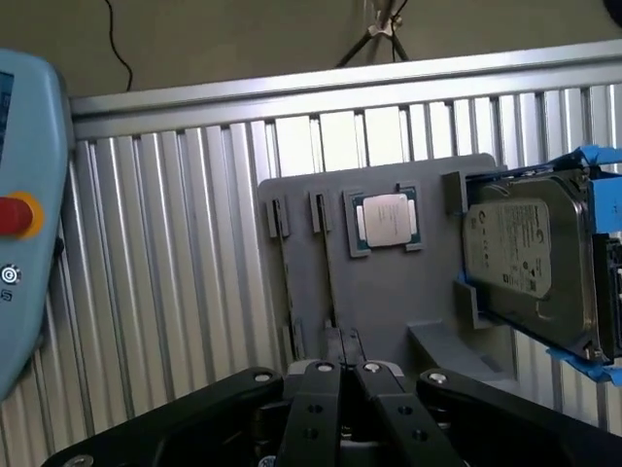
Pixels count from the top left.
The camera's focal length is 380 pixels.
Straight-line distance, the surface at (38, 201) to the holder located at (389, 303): 302 millimeters.
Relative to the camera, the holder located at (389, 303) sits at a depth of 340 millimeters.
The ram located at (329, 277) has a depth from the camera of 333 millimeters.
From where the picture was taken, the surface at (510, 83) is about 337 millimeters away.
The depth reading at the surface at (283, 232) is 314 millimeters.
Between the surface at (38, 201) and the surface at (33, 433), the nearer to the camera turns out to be the surface at (38, 201).
